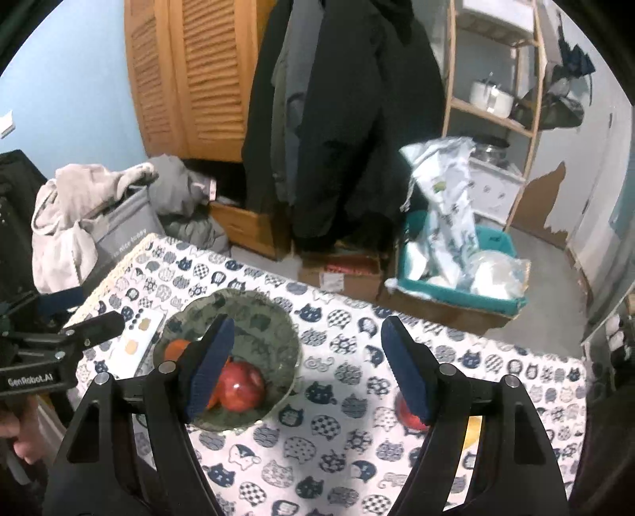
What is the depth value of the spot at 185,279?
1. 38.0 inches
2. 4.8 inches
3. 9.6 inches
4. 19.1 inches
4.

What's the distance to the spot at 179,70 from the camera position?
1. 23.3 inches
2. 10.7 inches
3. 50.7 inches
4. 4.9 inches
1.

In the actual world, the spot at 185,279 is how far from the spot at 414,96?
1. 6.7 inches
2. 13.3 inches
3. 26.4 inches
3.

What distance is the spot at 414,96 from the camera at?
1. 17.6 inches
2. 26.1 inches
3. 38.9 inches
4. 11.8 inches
1.

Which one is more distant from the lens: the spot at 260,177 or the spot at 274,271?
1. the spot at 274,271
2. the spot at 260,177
1.

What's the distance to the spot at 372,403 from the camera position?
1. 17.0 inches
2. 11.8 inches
2.

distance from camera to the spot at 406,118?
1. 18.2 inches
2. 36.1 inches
1.

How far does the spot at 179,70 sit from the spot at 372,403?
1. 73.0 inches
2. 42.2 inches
2.

